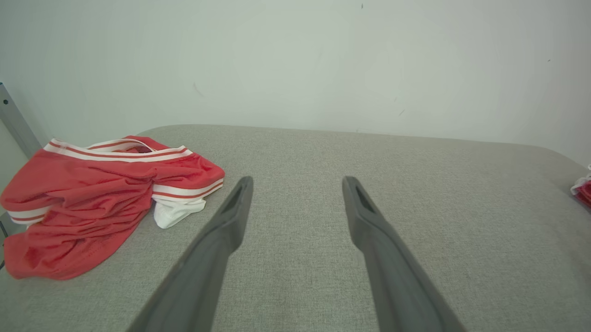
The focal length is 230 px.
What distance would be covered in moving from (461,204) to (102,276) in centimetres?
43.9

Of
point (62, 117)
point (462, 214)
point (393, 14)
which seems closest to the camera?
point (462, 214)

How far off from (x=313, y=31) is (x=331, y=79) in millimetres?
122

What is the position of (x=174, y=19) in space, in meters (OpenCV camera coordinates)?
(-0.269, -0.316, 0.497)

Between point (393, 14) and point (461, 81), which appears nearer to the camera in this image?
point (393, 14)

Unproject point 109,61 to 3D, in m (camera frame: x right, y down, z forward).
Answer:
(-0.454, -0.242, 0.538)

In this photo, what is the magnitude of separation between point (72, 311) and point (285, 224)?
8.30 inches

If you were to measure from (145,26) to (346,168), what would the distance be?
54.8 cm

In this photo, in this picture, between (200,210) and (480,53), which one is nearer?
(200,210)

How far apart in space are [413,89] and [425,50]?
0.101 meters

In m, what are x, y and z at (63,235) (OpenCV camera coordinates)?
(-0.227, 0.075, 0.211)

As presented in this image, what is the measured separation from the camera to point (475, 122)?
67.6 cm

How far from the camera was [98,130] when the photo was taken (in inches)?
25.09

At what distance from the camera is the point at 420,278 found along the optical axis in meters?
0.060

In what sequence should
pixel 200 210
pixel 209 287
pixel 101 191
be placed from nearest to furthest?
pixel 209 287 < pixel 101 191 < pixel 200 210

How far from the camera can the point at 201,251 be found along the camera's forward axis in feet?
0.229

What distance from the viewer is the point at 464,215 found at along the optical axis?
0.983 feet

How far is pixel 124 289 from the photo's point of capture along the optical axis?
20.3cm

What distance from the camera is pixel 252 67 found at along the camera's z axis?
563mm

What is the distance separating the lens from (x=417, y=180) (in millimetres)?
351

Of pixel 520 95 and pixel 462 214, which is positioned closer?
pixel 462 214

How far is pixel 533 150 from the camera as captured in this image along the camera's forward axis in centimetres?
53.4

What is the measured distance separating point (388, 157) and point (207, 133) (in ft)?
1.120
